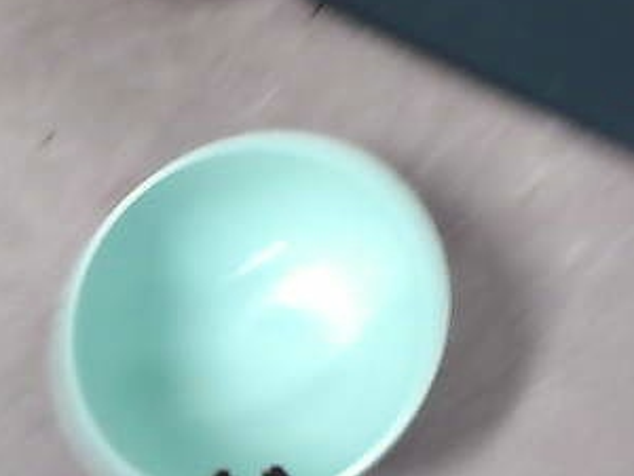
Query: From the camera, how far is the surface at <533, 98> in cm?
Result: 35.3
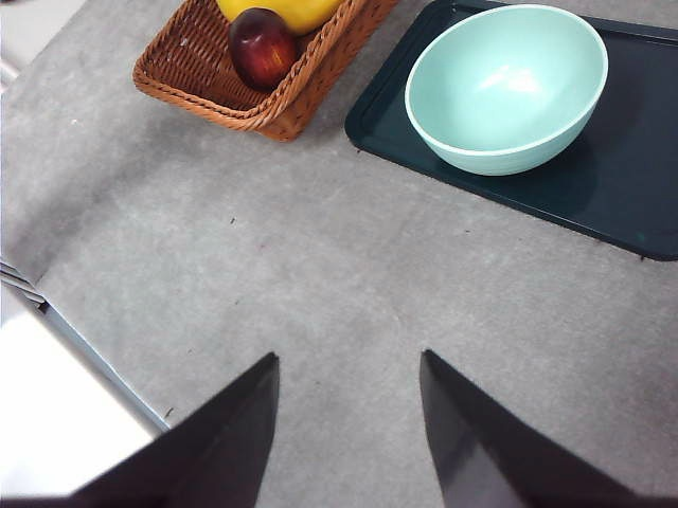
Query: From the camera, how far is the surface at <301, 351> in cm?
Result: 33.3
